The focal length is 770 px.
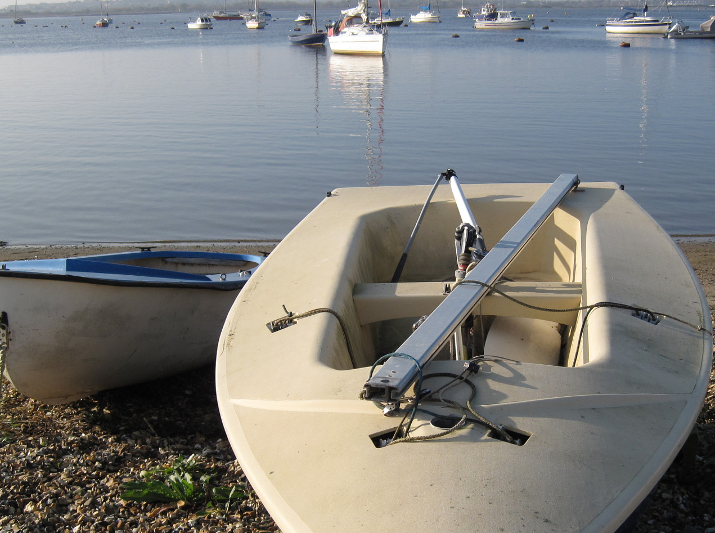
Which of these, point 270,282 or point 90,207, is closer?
point 270,282

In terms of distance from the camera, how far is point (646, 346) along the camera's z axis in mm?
3190

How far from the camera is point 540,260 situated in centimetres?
525

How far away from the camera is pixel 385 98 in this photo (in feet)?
85.9

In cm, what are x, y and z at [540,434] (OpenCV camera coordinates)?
(62, 57, 256)

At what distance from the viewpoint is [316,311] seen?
3.69 meters

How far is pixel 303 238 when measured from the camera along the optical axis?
478 cm

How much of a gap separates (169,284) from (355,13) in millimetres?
49727

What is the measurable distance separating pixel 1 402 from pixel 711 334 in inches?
175

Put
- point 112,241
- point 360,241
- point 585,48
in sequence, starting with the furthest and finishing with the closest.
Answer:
point 585,48 → point 112,241 → point 360,241

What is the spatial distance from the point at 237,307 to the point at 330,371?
1015 millimetres

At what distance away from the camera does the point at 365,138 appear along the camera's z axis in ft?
61.1

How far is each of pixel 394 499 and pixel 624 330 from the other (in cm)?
149

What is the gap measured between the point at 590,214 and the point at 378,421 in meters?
2.76

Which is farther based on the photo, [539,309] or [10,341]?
[10,341]

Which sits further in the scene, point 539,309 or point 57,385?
point 57,385

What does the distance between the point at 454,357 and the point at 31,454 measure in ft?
8.26

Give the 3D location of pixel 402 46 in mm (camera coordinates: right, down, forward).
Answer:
(3314, -15686, 56468)

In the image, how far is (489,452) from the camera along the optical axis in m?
2.47

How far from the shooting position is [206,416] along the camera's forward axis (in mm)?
5125

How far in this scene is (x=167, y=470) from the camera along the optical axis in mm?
4261

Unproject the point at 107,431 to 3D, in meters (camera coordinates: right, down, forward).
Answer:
(-1.56, 1.04, 4.95)

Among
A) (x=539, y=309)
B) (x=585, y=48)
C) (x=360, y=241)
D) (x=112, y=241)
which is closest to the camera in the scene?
(x=539, y=309)
